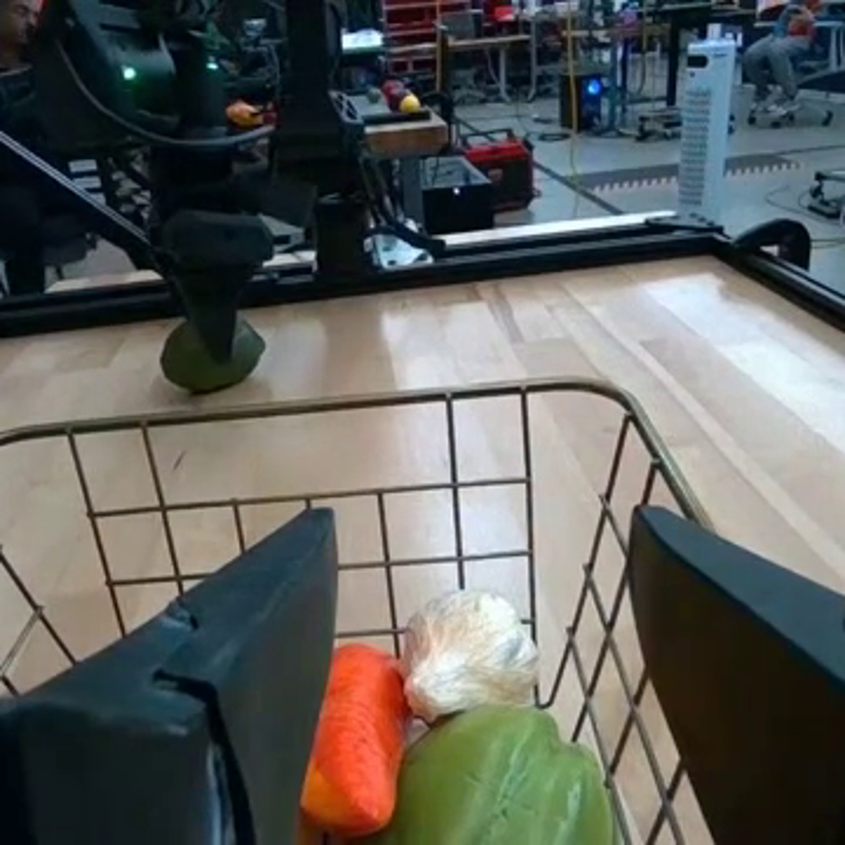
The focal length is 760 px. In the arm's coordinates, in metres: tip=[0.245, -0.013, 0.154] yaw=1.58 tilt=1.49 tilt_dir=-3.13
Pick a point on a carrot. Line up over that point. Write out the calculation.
Carrot: pixel (348, 799)
Spot straight below the gripper: below the image
Gap right in the image ≈ -0.033 m
Gap up in the image ≈ 0.029 m
Image right, in the arm's axes = (cos(yaw), sin(yaw)) = (cos(1.58), sin(1.58)) = (-0.009, 1.000)
Image up, in the arm's axes = (-sin(yaw), cos(yaw)) = (-1.000, -0.009)
Move = gap right · image right + gap up · image up = -0.033 · (-0.009, 1.000) + 0.029 · (-1.000, -0.009) = (-0.029, -0.033) m
Target = tip + move = (0.245, -0.013) + (-0.029, -0.033) = (0.216, -0.046) m
Distance to move = √((-0.029)² + (-0.033)²) = 0.044 m
Lined up already (within 0.02 m)? 0.044 ≥ 0.02, so no
